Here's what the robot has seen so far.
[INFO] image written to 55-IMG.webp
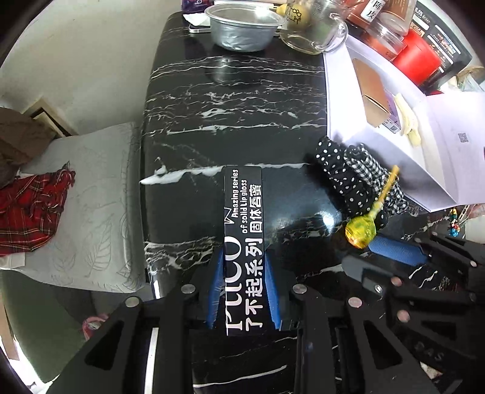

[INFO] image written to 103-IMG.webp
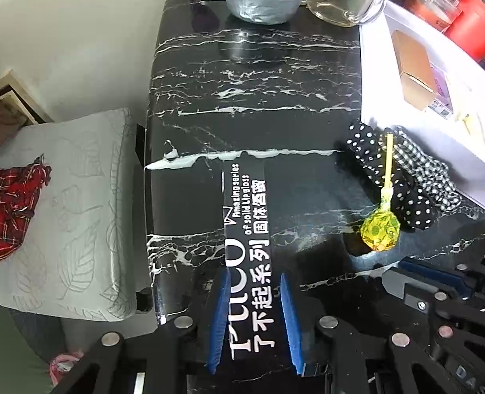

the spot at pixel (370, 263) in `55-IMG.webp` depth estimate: 4 in.
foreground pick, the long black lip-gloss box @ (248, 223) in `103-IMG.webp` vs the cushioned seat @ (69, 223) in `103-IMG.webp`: The long black lip-gloss box.
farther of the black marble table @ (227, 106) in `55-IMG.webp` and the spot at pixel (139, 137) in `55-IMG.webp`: The spot at pixel (139, 137) in `55-IMG.webp`.
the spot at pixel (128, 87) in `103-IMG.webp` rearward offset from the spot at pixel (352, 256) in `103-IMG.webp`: 15 in.
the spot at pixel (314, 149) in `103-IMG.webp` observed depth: 7 in.
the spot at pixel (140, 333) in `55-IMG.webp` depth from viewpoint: 2 in.
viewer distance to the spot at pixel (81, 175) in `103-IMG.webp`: 18 in.
